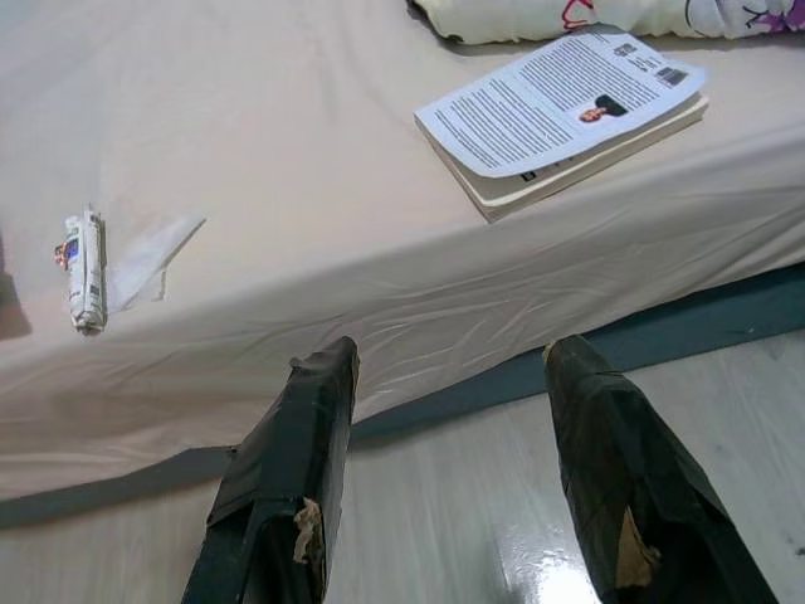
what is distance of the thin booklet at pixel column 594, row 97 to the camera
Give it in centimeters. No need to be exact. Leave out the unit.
42

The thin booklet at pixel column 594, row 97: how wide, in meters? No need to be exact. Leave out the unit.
0.20

